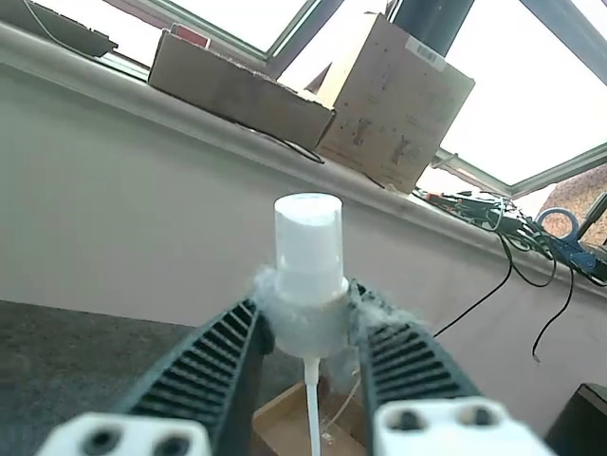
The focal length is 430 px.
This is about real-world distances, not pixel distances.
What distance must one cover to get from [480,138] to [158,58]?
79.9 cm

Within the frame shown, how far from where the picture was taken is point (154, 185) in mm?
453

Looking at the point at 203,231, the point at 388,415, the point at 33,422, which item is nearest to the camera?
the point at 388,415

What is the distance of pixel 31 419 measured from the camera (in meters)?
0.354

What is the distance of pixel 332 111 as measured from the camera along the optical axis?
1.704 ft

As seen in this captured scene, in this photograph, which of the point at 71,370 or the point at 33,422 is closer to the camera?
the point at 33,422

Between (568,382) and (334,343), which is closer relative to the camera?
(334,343)

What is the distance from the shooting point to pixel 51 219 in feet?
1.395

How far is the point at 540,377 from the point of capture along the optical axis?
3.093 feet

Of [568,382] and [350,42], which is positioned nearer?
[350,42]

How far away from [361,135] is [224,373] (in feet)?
1.717

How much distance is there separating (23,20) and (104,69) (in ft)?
0.269

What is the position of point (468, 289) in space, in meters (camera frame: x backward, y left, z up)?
(-0.750, -0.288, -0.108)

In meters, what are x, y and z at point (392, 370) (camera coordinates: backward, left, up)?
(-0.090, -0.019, -0.030)

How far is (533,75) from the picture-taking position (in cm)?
83.7

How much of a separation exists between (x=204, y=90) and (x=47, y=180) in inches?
7.02

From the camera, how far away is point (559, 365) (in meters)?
0.952

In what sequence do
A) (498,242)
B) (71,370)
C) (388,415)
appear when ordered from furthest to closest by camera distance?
(498,242)
(71,370)
(388,415)

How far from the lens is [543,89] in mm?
868

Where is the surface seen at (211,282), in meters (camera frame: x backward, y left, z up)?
(-0.528, 0.113, -0.068)

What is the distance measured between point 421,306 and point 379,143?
290 mm

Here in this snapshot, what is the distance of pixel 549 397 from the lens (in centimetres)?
98.9

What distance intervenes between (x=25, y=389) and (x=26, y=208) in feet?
0.543
